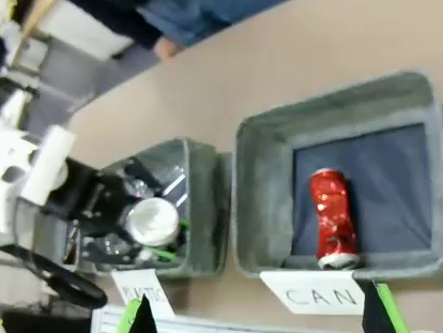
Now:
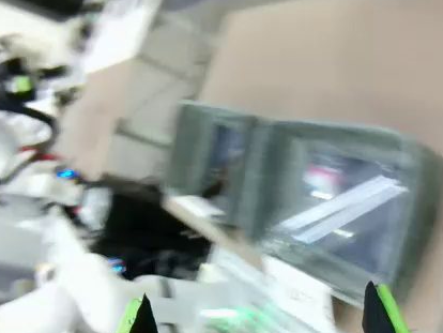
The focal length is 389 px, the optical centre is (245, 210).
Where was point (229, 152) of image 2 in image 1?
hidden
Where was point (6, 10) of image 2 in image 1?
out of view
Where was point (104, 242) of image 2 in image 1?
out of view
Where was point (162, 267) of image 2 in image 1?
out of view
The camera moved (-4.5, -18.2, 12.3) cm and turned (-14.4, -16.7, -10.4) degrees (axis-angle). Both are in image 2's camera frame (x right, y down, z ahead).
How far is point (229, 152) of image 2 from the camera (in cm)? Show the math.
In image 1: hidden, so can't triangulate
Estimated depth ≈ 88.3 cm
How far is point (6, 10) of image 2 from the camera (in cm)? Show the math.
In image 1: out of view, so can't triangulate
Estimated depth ≈ 399.6 cm
